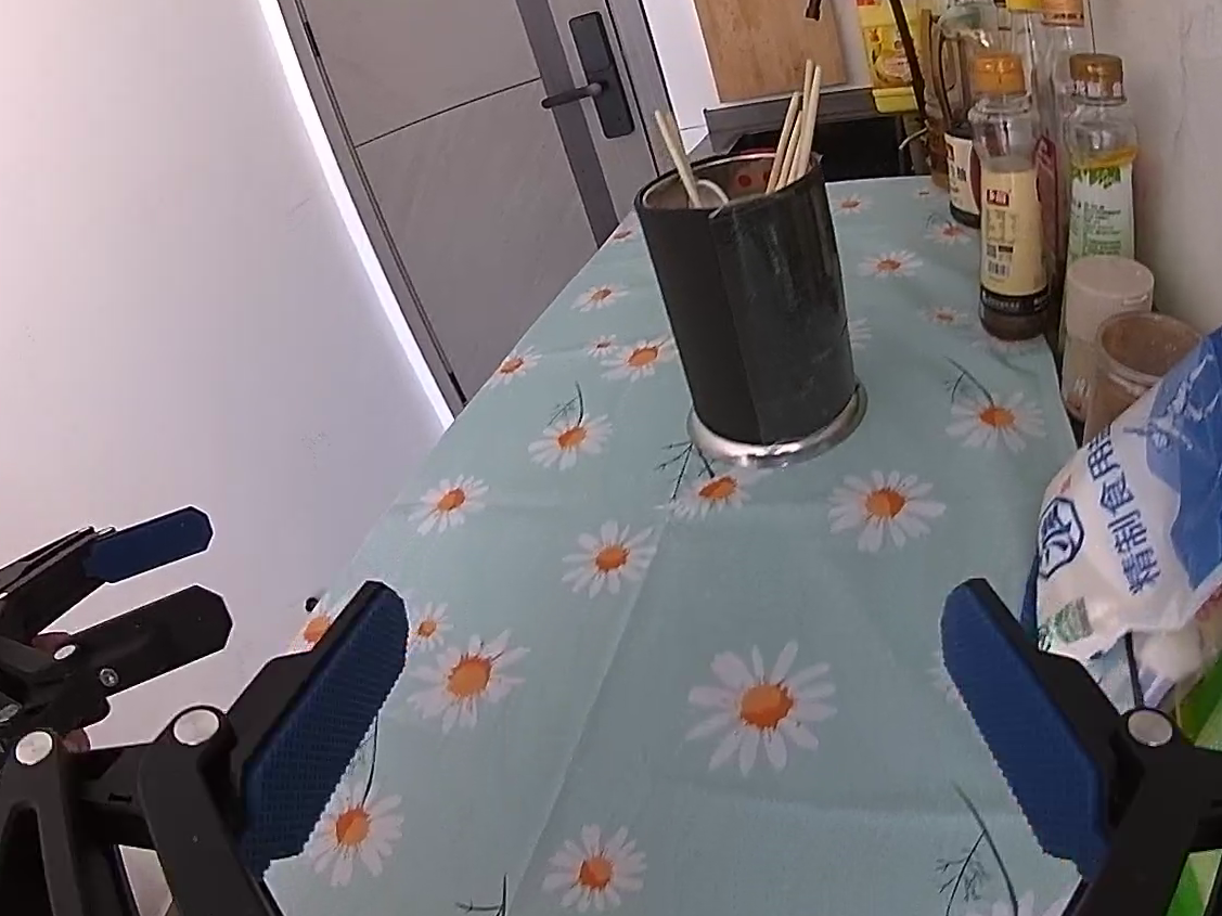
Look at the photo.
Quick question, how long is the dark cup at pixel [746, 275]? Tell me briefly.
About 0.193 m.
